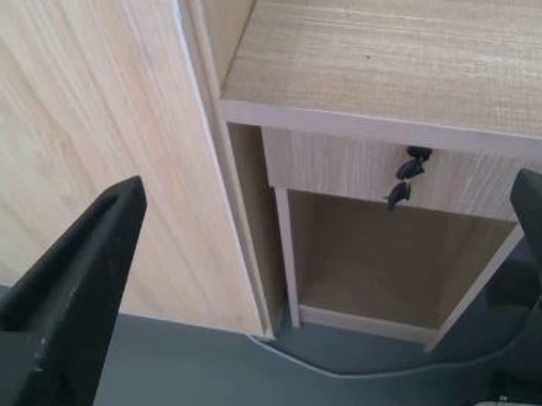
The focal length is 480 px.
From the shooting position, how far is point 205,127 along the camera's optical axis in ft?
1.382

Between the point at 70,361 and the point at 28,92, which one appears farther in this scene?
the point at 28,92

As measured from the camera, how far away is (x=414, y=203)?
49.9cm

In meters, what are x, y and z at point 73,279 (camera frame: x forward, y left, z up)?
(0.092, 0.037, -0.015)

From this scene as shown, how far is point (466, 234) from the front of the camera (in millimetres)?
758

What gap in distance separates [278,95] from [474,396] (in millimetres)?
792

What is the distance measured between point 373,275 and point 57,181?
594 mm

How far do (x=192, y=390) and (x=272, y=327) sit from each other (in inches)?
8.37

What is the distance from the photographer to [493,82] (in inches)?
15.72

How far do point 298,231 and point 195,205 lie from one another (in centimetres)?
23.2

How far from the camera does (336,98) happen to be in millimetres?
399

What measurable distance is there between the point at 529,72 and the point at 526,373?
29.43 inches

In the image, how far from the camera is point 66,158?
508 millimetres

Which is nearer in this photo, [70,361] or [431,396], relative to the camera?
[70,361]

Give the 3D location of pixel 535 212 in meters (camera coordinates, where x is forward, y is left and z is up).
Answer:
(0.118, -0.065, -0.002)

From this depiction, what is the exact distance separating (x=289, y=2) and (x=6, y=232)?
534mm

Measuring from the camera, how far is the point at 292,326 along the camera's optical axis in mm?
1015

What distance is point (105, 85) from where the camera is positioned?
399 millimetres

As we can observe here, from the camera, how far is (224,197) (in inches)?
20.28

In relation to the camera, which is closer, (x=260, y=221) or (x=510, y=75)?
(x=510, y=75)

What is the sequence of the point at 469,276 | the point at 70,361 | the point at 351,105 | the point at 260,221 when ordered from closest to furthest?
the point at 70,361
the point at 351,105
the point at 260,221
the point at 469,276

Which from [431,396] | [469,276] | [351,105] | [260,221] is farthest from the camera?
[431,396]

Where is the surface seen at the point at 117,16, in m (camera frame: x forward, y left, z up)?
(0.338, 0.106, 0.128)
